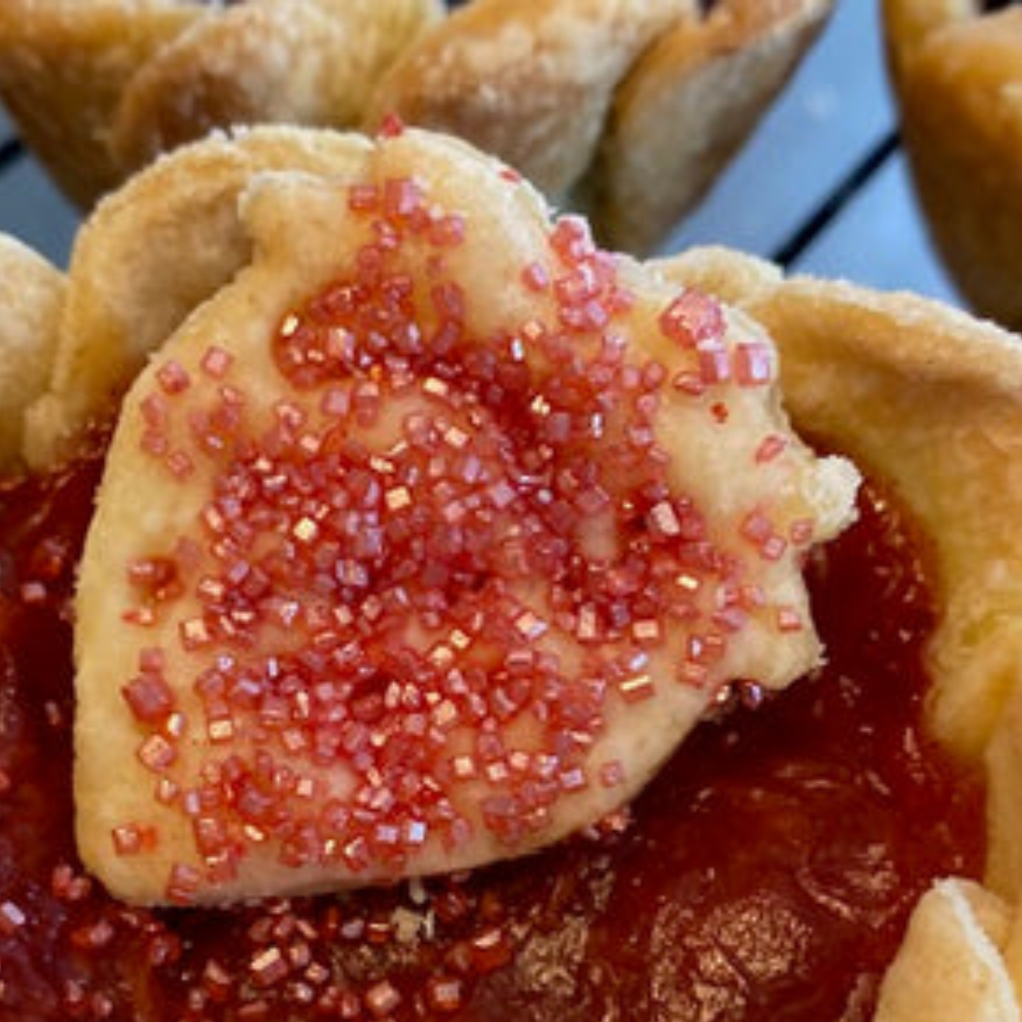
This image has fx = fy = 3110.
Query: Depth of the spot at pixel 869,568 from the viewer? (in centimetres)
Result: 16.5
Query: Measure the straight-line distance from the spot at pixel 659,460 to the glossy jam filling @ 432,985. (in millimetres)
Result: 29
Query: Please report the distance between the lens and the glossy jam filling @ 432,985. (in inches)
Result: 6.2
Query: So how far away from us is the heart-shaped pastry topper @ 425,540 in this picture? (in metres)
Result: 0.159
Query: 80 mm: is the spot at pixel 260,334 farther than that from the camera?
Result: yes
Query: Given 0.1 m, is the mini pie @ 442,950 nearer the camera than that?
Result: no
